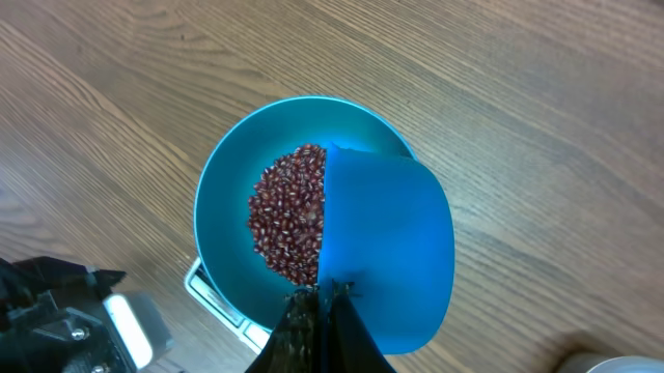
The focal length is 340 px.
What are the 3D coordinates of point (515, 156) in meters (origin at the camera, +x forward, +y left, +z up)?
(0.311, -0.173, 0.026)

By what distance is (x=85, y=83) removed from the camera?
1.295 feet

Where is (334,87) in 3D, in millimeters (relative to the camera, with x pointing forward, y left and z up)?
(346, -6, 100)

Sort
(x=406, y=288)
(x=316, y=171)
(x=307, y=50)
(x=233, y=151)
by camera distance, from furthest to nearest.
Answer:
(x=307, y=50) > (x=316, y=171) > (x=233, y=151) > (x=406, y=288)

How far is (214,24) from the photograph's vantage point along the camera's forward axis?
0.376m

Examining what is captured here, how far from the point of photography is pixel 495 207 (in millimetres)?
309

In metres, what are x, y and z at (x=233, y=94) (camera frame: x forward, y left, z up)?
(0.363, 0.103, 0.098)

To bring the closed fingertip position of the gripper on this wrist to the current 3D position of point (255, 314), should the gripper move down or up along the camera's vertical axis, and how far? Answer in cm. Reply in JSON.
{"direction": "down", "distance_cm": 5.7}

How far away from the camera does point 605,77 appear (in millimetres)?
306

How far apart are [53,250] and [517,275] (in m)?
0.489

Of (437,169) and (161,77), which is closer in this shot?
(437,169)

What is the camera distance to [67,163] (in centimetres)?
38.7

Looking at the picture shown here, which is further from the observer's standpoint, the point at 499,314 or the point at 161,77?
the point at 161,77

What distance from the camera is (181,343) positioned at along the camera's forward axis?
1.126ft

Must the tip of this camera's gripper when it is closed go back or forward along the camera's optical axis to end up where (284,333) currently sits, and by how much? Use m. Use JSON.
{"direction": "back", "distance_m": 0.027}

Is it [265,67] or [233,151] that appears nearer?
[233,151]

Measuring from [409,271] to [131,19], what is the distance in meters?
0.449

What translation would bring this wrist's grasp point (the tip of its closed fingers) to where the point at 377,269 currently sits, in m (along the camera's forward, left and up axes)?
(0.006, -0.015, 0.009)

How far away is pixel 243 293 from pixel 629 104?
372 mm

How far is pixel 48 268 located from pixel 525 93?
1.333 ft

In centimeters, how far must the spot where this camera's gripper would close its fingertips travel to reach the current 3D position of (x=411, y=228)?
3.6

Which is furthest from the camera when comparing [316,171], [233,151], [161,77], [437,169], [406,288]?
[161,77]

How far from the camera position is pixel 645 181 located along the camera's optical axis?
292 mm

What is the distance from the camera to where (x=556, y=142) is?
0.307 metres

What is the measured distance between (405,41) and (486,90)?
93mm

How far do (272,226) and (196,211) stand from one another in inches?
2.63

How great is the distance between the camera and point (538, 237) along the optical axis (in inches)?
11.85
